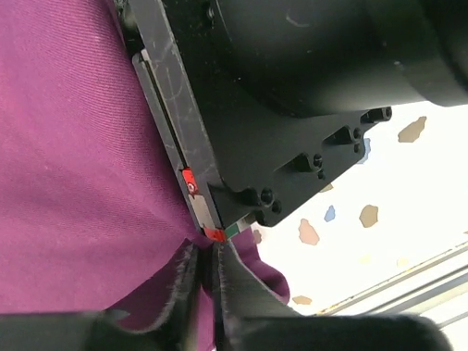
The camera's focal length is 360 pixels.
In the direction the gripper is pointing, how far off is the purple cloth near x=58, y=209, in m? ~0.02 meters
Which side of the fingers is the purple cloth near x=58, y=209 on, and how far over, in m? left: 0.07 meters
